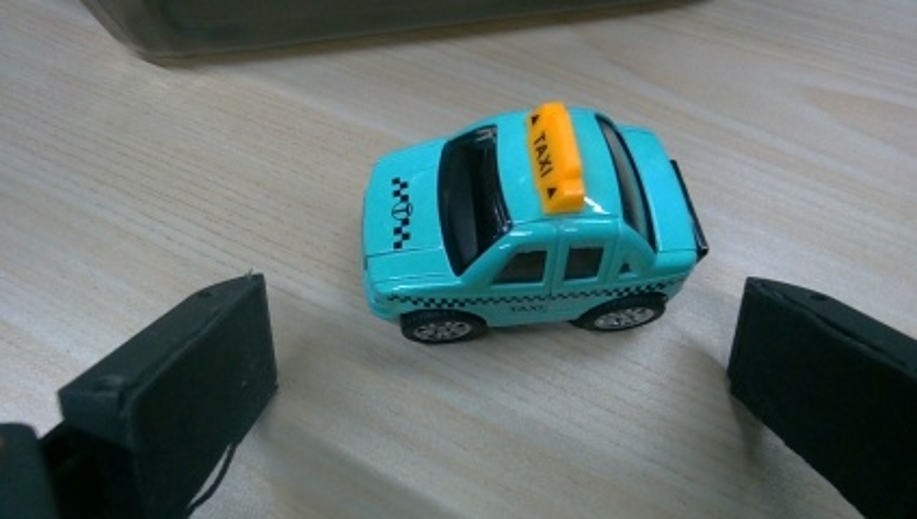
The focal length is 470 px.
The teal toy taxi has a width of 0.039 m.
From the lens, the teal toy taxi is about 0.076 m away.
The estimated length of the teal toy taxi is 0.062 m.
